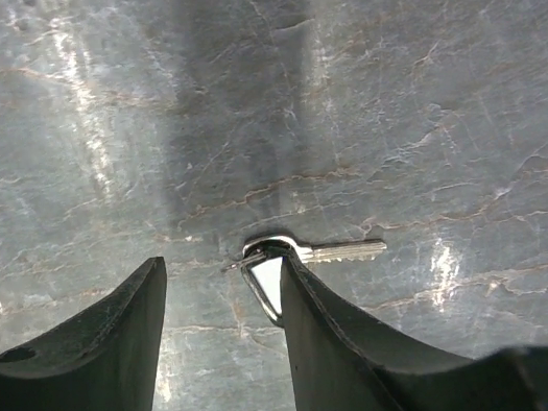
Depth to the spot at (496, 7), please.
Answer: 0.133 m
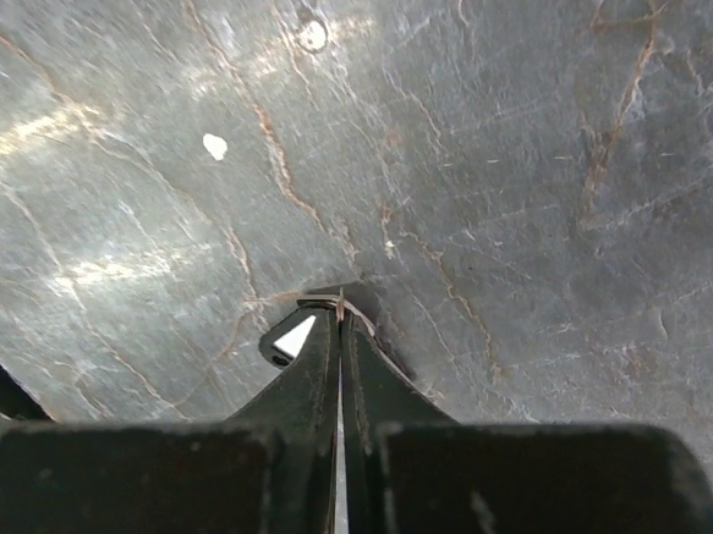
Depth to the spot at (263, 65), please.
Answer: 0.124 m
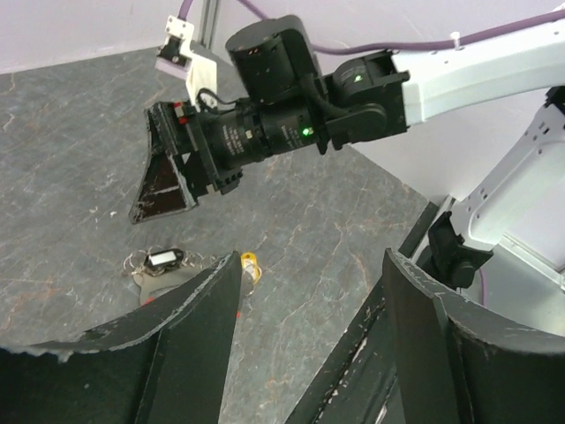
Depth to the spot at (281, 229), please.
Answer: 0.622 m
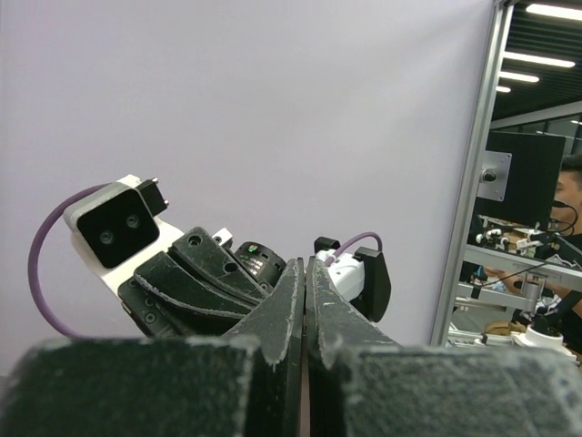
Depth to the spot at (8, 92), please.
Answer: 0.852 m
